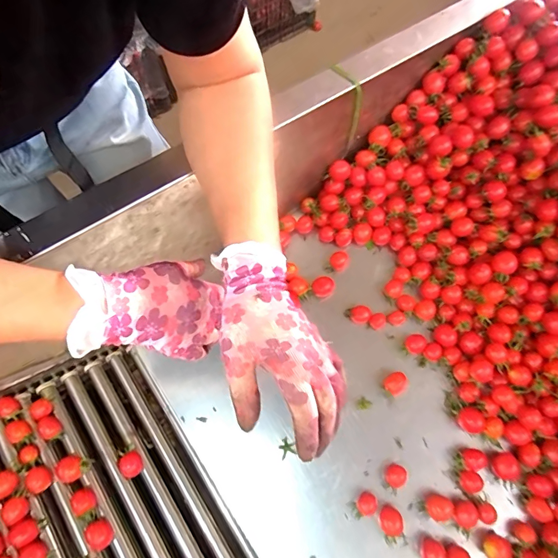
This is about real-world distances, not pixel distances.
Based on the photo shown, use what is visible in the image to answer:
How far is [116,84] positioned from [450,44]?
1.446 ft

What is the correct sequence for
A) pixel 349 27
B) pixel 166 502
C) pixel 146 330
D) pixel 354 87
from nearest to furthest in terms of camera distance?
pixel 146 330
pixel 354 87
pixel 166 502
pixel 349 27

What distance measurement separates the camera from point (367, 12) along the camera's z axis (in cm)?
218.0

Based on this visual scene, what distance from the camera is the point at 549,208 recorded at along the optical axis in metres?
0.498

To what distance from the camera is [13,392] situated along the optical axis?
0.536 meters

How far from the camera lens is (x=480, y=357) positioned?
0.515 meters

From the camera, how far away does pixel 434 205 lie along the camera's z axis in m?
0.567

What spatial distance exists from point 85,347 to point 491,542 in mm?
494

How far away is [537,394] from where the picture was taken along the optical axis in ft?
1.627

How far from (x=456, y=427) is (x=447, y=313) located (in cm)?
14.9

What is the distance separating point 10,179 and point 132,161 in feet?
0.508

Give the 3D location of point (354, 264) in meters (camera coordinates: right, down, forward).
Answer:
(0.113, -0.022, 0.611)

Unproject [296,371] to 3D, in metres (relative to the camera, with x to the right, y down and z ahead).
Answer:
(0.013, 0.072, 0.316)

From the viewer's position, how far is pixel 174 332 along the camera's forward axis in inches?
15.00

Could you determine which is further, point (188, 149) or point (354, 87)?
point (354, 87)

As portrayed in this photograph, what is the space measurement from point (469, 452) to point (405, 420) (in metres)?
0.081

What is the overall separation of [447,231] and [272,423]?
35.3 cm

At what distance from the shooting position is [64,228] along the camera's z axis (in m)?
0.389

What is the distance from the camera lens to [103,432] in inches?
21.38

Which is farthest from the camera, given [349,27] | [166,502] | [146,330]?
[349,27]

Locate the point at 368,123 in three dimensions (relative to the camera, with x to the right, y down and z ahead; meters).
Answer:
(0.123, -0.214, 0.559)

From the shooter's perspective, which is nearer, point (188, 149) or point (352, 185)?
point (188, 149)
